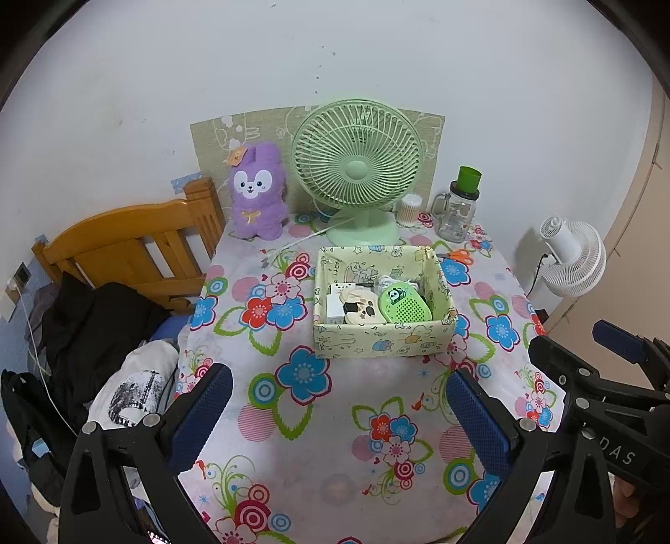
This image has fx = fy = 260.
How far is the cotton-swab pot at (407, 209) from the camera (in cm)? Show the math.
Real span ≈ 6.6 cm
Opposite edges: (394, 209), (421, 211)
Apparent span = √((421 - 394)² + (211 - 209)²) = 27 px
Depth = focal length × real span / apparent span = 260 × 6.6 / 27 = 63.6 cm
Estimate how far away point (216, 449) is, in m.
0.287
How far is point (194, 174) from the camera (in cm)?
52.3
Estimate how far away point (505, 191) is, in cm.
62.6
